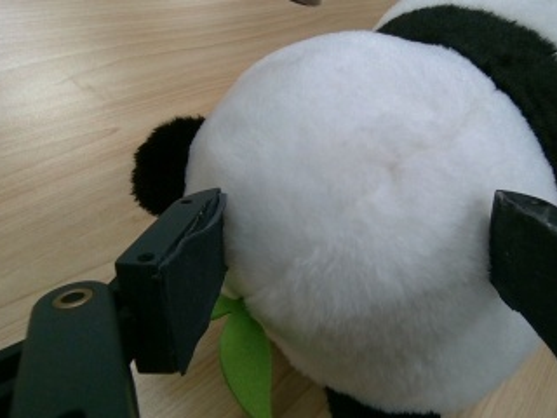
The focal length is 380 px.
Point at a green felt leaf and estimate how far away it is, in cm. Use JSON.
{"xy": [242, 343], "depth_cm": 15.6}
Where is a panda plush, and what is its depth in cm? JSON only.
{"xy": [361, 143], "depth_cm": 9.7}
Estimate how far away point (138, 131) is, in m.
0.209
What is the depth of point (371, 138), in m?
0.097
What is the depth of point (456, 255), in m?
0.096
